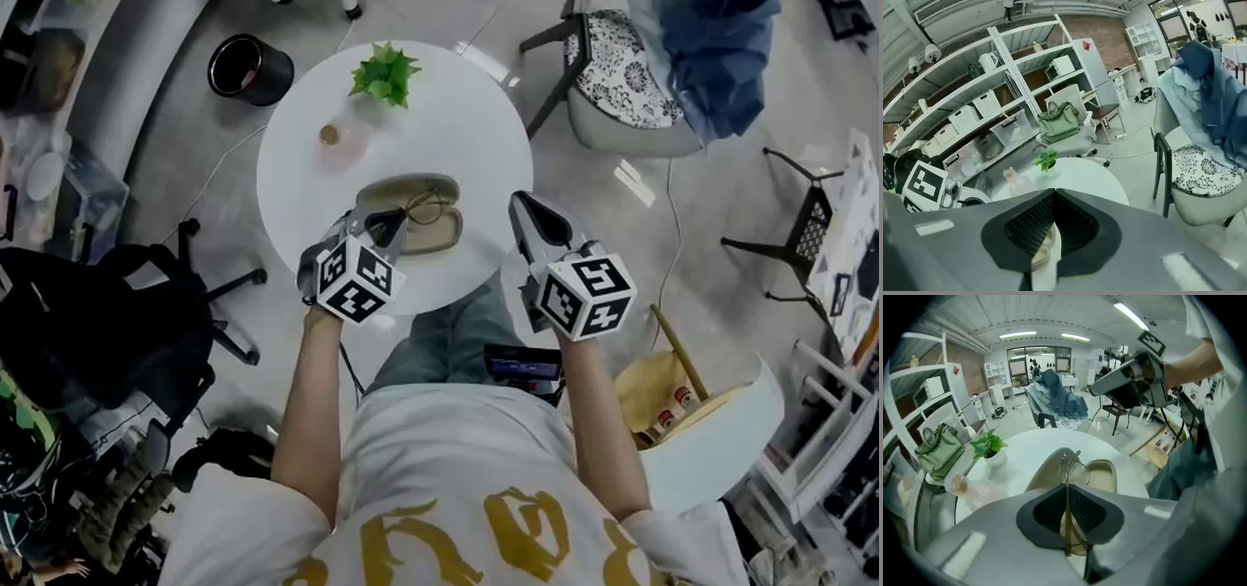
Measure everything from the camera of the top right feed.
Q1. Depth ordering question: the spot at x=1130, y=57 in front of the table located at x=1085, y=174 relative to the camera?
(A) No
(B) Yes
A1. A

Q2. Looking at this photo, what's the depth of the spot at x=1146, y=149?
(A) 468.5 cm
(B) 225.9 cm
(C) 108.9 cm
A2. C

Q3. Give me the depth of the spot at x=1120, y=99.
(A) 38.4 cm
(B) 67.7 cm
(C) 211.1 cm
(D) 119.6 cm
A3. C

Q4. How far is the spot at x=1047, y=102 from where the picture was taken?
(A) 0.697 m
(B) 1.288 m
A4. B

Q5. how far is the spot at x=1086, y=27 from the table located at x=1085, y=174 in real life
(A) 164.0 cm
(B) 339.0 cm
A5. B

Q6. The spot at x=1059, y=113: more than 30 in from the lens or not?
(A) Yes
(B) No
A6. A

